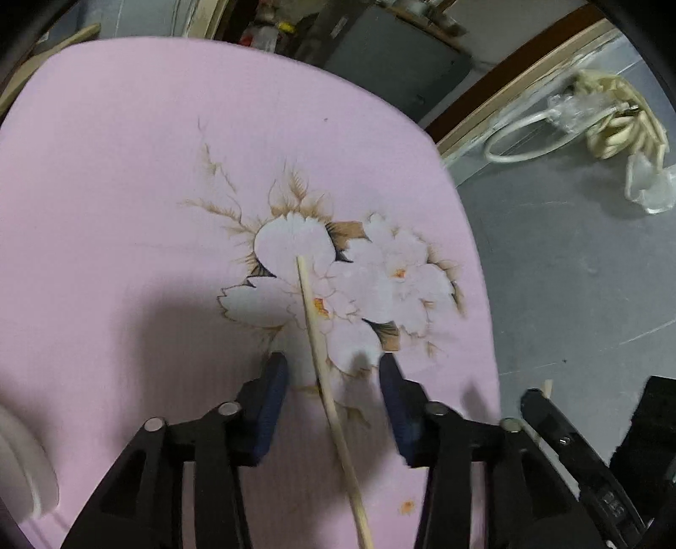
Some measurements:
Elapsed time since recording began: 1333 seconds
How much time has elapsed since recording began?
1333 seconds have elapsed since recording began.

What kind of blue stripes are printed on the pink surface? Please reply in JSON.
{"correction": "The pink surface has no blue stripes; it is printed with pale flowers and brownish leaves."}

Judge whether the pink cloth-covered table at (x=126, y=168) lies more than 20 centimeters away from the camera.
no

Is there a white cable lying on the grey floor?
Yes, at the upper right.

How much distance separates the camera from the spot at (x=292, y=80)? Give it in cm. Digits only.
17

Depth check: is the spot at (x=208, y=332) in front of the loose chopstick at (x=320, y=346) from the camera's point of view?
yes

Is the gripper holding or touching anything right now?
No, its jaws look open and empty.

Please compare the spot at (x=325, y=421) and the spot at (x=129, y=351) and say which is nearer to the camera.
spot at (x=129, y=351)

